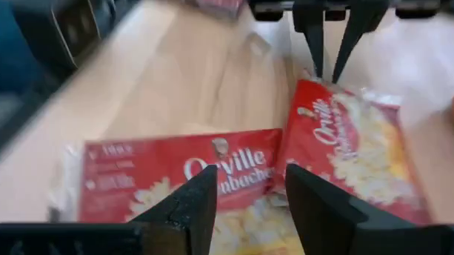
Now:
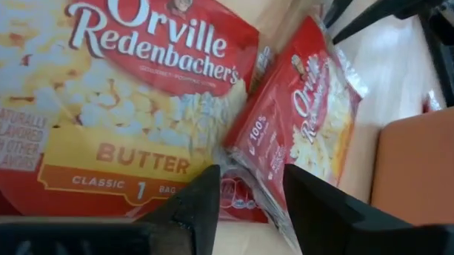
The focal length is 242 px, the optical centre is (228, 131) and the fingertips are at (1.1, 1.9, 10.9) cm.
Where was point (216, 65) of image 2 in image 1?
[264, 169]
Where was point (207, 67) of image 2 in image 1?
[258, 174]
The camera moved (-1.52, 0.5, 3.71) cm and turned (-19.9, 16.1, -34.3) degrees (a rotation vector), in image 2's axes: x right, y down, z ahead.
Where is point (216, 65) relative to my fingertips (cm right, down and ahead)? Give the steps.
In image 1: (264, 169)
Lens distortion: small
Corrected for the turn = (264, 169) rotated by (19.9, -16.1, 34.3) degrees = (196, 82)
Disparity in x = 196 − 216 = -20 px
Pixels from centre = 196 − 228 = -32 px
Depth = (focal length × move right − pixels from centre × move ahead) ÷ disparity = (242 × (-1.52) − (-32) × 3.71) ÷ (-20) = (-367.84 − (-118.72)) ÷ (-20) = -249.12 ÷ (-20) = 12.5 cm
Right of the camera = (x − centre x) × depth ÷ focal length = (216 − 228) × 12.5 ÷ 242 = -0.6 cm
Down from the camera = (y − centre y) × depth ÷ focal length = (65 − 131) × 12.5 ÷ 242 = -3.4 cm
Offset = (right, down, depth) − fingertips = (-0.6, -3.4, 12.5) − (1.1, 1.9, 10.9) = (-1.7, -5.3, 1.6) cm
Would the fingertips close on that exact spot? no
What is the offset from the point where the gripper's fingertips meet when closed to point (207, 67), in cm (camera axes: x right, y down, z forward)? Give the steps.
In image 1: (258, 174)
Lens distortion: small
Corrected for the turn = (258, 174) rotated by (19.9, -16.1, 34.3) degrees = (188, 83)
Disparity in x = 188 − 207 = -19 px
Pixels from centre = 188 − 228 = -40 px
Depth = (focal length × move right − pixels from centre × move ahead) ÷ disparity = (242 × (-1.52) − (-40) × 3.71) ÷ (-19) = (-367.84 − (-148.4)) ÷ (-19) = -219.44 ÷ (-19) = 11.5 cm
Right of the camera = (x − centre x) × depth ÷ focal length = (207 − 228) × 11.5 ÷ 242 = -1.0 cm
Down from the camera = (y − centre y) × depth ÷ focal length = (67 − 131) × 11.5 ÷ 242 = -3.0 cm
Offset = (right, down, depth) − fingertips = (-1.0, -3.0, 11.5) − (1.1, 1.9, 10.9) = (-2.1, -4.9, 0.6) cm
Would the fingertips close on that exact spot? no
